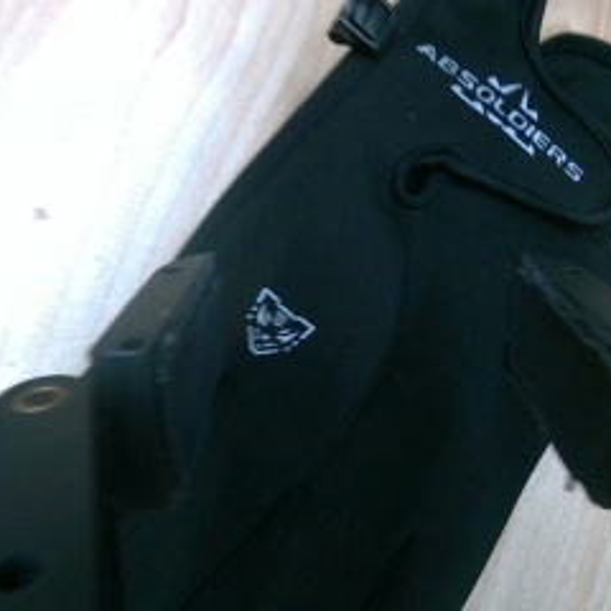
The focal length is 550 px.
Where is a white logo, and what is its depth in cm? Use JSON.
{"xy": [278, 329], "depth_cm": 10.8}
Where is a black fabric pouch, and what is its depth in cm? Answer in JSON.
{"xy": [484, 146], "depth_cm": 13.3}
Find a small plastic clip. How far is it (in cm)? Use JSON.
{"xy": [362, 26], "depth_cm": 13.2}
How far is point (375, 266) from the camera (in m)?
0.126
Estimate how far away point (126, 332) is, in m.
0.076
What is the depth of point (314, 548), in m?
0.107
